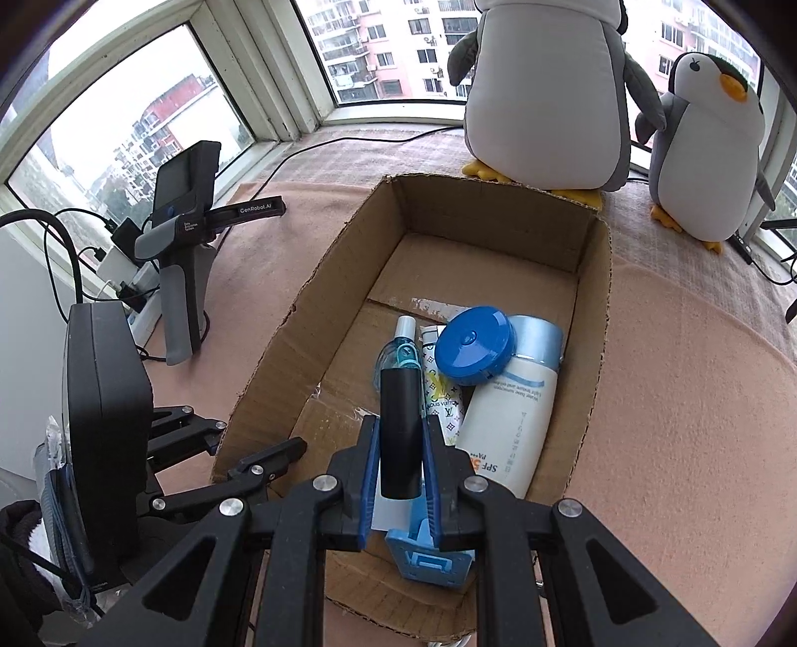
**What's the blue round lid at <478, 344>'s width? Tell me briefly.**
Close to 48 mm.

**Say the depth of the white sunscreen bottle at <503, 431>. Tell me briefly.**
151 mm or so.

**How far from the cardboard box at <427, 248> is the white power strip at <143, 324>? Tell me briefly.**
Roughly 364 mm.

